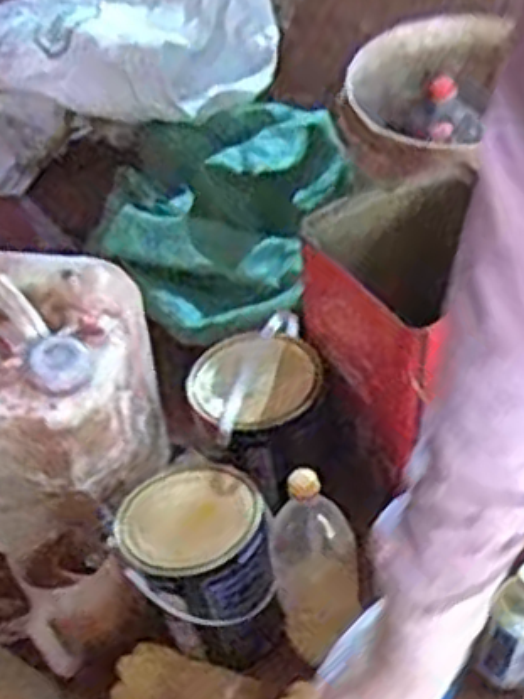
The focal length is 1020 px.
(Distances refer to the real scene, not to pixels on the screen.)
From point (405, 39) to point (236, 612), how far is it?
2.987 ft

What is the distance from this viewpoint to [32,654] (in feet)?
4.102

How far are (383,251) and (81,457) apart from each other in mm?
472

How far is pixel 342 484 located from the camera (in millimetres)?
1298

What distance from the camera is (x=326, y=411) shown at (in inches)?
50.97

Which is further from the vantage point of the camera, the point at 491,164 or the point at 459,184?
the point at 459,184

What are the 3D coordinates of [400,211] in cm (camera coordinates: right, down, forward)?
(17.8, -17.2, 137.2)

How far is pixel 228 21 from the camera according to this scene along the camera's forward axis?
1.912 metres

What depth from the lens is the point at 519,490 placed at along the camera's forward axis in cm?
46.8

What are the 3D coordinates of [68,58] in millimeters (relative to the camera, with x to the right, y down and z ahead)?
(-317, -464, 1752)

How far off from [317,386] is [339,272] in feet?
0.478

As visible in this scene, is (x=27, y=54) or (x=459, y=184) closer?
(x=459, y=184)

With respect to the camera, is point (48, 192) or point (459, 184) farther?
point (48, 192)

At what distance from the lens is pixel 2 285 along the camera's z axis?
125.6 centimetres

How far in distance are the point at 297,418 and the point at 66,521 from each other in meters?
0.315

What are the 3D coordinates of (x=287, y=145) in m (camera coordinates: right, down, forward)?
(0.039, -0.315, 1.700)

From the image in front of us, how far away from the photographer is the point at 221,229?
5.374 ft

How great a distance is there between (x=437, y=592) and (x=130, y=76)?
4.826ft

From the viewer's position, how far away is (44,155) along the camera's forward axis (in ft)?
6.323

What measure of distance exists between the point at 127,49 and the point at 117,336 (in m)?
0.747

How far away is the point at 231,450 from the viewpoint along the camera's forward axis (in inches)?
49.41

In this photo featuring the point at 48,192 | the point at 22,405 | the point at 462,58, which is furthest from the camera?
the point at 48,192

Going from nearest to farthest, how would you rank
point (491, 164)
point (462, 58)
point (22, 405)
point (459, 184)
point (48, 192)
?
1. point (491, 164)
2. point (22, 405)
3. point (459, 184)
4. point (462, 58)
5. point (48, 192)
